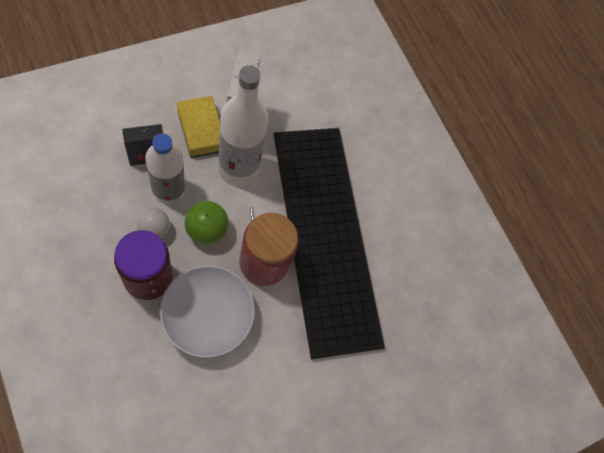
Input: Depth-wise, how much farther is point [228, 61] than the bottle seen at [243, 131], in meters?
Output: 0.274 m
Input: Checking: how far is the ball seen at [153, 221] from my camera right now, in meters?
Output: 1.011 m
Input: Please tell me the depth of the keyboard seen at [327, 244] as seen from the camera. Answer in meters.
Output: 1.086 m
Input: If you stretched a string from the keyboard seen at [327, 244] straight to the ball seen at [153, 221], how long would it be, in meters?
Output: 0.309 m
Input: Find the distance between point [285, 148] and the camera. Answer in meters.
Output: 1.143 m
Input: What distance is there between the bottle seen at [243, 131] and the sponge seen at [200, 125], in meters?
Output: 0.203 m
